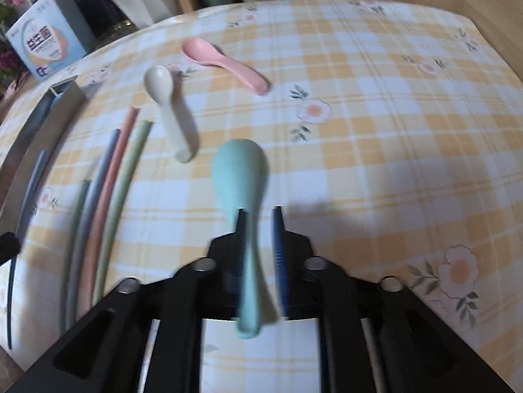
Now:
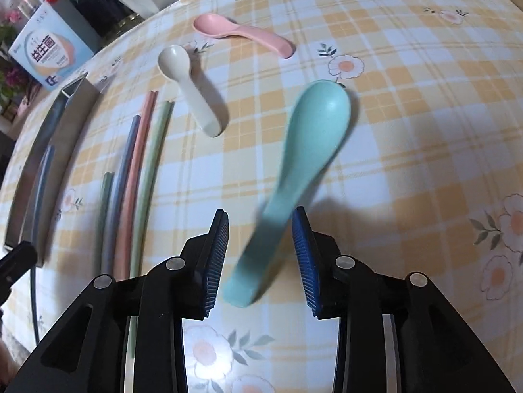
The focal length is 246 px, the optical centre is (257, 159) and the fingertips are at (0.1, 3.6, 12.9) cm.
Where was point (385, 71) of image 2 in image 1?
[349, 119]
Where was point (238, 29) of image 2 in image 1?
[220, 60]
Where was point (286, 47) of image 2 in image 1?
[262, 85]
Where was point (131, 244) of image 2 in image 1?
[100, 250]
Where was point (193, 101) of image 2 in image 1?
[169, 125]
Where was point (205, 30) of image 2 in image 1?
[191, 55]
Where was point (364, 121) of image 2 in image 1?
[320, 166]
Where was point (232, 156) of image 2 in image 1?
[197, 184]
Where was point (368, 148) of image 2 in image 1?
[318, 192]
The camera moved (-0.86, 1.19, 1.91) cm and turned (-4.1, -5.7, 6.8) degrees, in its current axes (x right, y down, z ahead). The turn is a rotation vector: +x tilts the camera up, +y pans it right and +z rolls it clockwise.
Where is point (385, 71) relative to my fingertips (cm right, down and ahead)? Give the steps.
Same point in image 1: (349, 119)
Lens distortion: too large to triangulate
Estimated depth: about 16.6 cm
Right of the camera: about 10.0 cm
Down from the camera: about -6.9 cm
Offset = (right, down, depth) - fingertips = (10.0, -6.9, 16.6) - (0.1, 3.6, 12.9) = (9.9, -10.5, 3.7) cm
Is that point where the fingertips would close? no
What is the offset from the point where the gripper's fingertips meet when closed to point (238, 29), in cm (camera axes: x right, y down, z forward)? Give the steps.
Same point in image 1: (220, 60)
Lens distortion: too large to triangulate
Estimated depth: about 22.6 cm
Right of the camera: about -2.0 cm
Down from the camera: about -13.2 cm
Offset = (right, down, depth) - fingertips = (-2.0, -13.2, 22.6) - (0.1, 3.6, 12.9) = (-2.1, -16.8, 9.7) cm
Is that point where the fingertips would close? no
